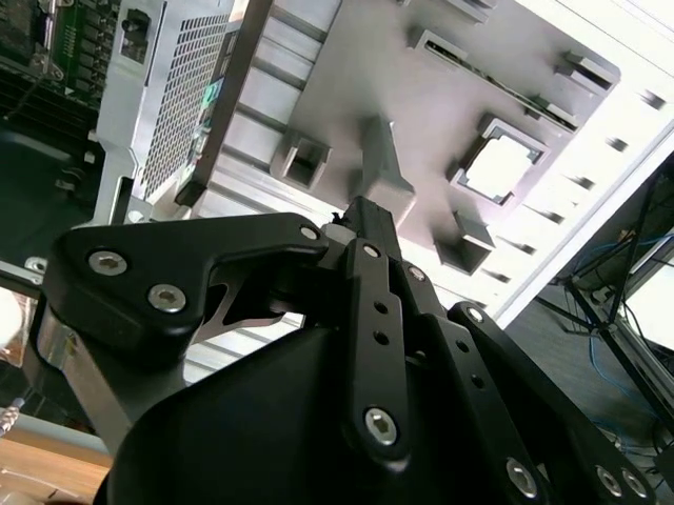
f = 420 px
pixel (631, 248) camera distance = 1.152 metres.
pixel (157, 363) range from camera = 0.072 metres.
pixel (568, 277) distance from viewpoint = 1.270 metres.
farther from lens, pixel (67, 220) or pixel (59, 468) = Pixel (59, 468).
